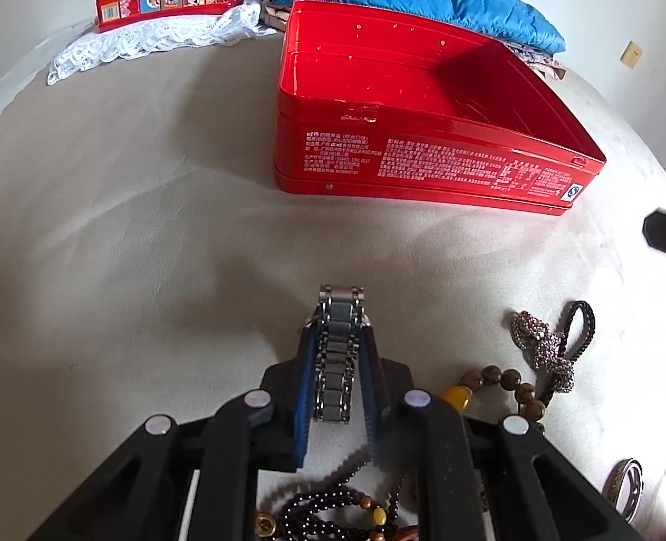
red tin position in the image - column 435, row 125
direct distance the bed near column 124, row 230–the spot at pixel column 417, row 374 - 18.2 centimetres.
